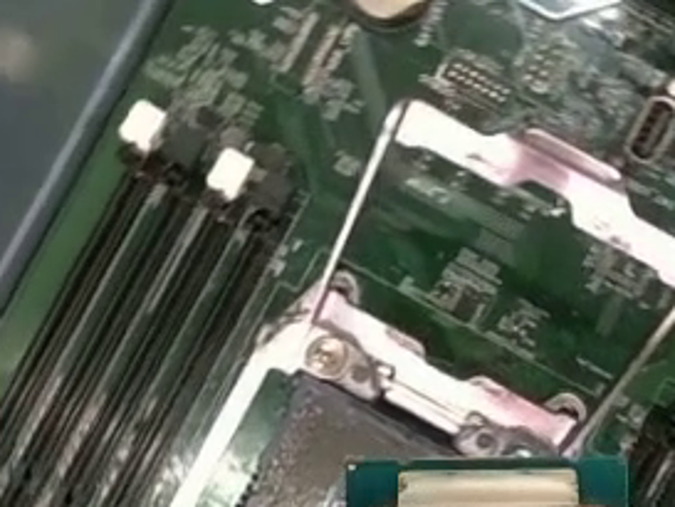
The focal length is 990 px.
Q: Depth estimate for the spot at pixel [656, 18], please. Measure in mm. Number only.
A: 209
Q: What's the as-the-crow-flies distance from the spot at pixel [38, 312] to the spot at pixel [656, 18], in mm? Number only.
A: 150
Q: What's the z-distance of the spot at pixel [621, 169] from the camera, in mm? Number only.
A: 209
Q: Estimate how far from the lens the spot at pixel [50, 58] is. Measure in mm. Number only.
A: 190
Q: i need the depth for the spot at pixel [38, 312]
Measure in mm. Number only.
A: 221
Q: Estimate depth: the spot at pixel [614, 283]. Measure in mm. Number only.
A: 208
Q: Based on this photo, what's the distance between the spot at pixel [503, 312] and the spot at pixel [661, 134], in mm? Number only.
A: 50
Q: Where along the depth axis is the spot at pixel [661, 134], counting from the camera, in mm? Number only.
A: 197
